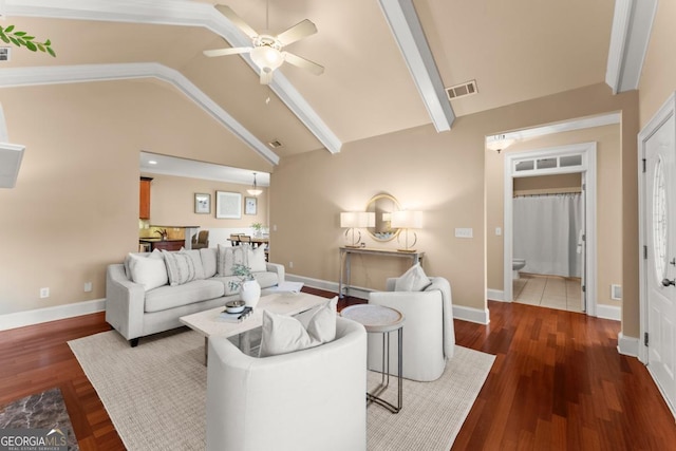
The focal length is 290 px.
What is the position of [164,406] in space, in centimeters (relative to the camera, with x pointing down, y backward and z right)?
(126, -202, -121)

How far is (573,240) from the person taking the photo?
636 cm

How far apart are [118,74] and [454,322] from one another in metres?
5.59

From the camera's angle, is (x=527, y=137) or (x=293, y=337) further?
(x=527, y=137)

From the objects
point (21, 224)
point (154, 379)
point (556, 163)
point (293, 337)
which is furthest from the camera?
point (556, 163)

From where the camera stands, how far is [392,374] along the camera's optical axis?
2445mm

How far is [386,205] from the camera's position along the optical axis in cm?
461

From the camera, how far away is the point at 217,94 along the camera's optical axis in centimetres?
469

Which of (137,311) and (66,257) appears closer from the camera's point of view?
(137,311)

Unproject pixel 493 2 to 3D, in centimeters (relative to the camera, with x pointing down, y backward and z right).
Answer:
(-198, -258, 139)

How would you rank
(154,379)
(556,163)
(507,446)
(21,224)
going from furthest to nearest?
(556,163) → (21,224) → (154,379) → (507,446)

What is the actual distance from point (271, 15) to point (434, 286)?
328 cm

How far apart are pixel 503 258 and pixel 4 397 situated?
575 cm

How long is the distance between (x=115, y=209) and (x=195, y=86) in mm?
2245

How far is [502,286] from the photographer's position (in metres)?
4.74

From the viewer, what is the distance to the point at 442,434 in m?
1.78

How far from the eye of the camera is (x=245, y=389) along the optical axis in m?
1.19

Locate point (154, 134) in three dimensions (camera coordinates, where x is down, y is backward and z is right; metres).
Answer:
(-1.39, -4.45, -2.81)

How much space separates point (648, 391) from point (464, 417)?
1562 millimetres

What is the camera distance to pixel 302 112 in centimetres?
455

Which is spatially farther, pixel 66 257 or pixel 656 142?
pixel 66 257

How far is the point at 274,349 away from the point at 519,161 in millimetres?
4945

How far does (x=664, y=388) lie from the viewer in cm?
214
